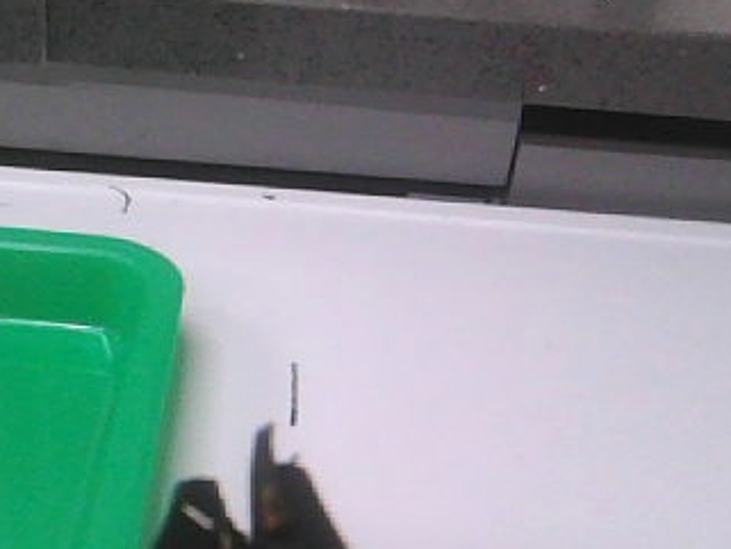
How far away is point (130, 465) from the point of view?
319mm

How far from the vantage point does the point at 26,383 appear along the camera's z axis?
0.39 metres

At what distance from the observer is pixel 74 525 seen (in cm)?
33.0

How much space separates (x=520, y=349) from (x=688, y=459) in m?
0.08

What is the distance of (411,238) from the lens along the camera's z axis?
0.52m

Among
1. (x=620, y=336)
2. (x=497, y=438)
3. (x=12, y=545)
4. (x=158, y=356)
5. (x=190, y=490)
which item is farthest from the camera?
(x=620, y=336)

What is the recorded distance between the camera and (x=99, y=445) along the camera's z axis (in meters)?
0.36

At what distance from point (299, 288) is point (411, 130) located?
0.382 feet

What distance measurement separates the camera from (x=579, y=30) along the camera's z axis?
505 millimetres

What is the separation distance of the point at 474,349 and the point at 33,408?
0.17 metres

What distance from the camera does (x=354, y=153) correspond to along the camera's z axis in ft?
1.80

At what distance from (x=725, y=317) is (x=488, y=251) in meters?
0.10

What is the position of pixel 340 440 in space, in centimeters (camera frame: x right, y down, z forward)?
(-0.9, 5.7, 38.8)

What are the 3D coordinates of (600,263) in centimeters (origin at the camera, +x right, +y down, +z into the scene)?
(10.3, -0.5, 51.9)

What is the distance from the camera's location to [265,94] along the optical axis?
1.725 feet

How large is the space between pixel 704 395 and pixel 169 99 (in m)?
0.27

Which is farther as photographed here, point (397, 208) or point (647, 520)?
point (397, 208)

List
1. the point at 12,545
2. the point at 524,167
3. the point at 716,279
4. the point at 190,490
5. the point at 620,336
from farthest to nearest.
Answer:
1. the point at 524,167
2. the point at 716,279
3. the point at 620,336
4. the point at 12,545
5. the point at 190,490

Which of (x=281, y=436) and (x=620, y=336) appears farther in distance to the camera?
(x=620, y=336)

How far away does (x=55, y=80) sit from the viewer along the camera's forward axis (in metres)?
0.51

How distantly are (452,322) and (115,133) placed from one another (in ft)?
0.64

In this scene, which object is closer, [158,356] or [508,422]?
[158,356]

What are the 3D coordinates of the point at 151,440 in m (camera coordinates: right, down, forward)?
(-0.064, 0.050, 0.331)
